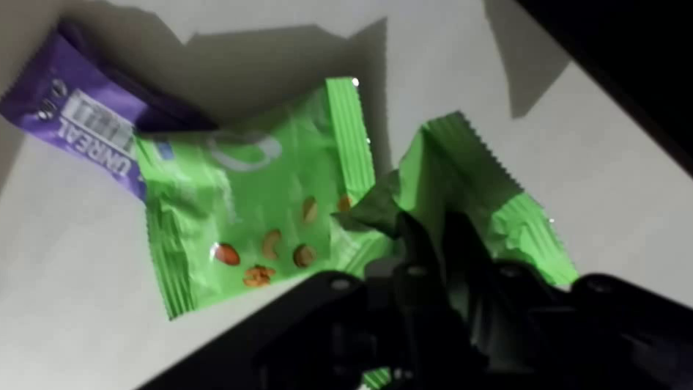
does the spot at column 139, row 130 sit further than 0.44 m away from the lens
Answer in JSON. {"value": false}
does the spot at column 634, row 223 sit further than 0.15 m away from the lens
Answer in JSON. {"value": true}
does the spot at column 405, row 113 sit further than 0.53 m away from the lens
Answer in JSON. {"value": false}
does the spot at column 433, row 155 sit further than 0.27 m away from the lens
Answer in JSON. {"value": false}
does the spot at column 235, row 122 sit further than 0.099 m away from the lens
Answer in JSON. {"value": true}
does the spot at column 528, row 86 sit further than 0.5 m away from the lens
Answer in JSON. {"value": false}
